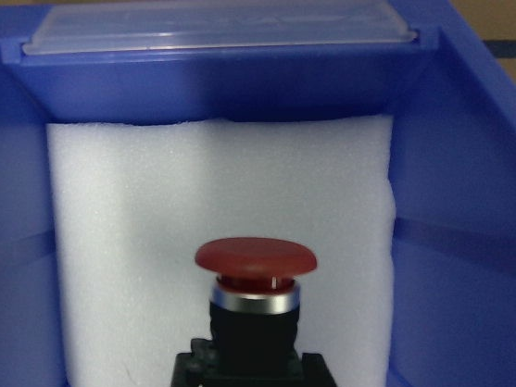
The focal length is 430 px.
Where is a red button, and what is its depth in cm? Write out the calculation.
Location: (249, 264)
Edges: (195, 261), (314, 268)
Size in pixels = √((314 − 195)² + (268 − 261)²) = 119 px
Real size ≈ 4.0 cm
Distance from the camera = focal length × real size / size in pixels = 430 × 4.0 / 119 = 14.5 cm
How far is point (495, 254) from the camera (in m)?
0.15
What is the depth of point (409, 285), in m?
0.21
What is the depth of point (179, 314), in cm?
22.7
